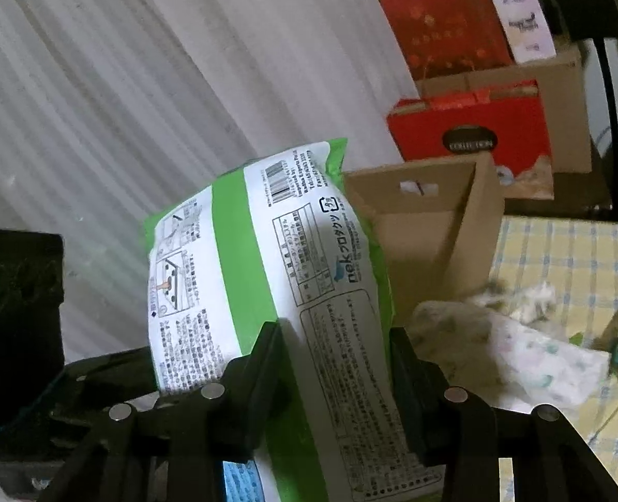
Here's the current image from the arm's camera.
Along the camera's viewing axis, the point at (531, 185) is 20 inches out.
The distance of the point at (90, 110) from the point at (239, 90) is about 8 inches.
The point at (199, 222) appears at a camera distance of 6 inches.
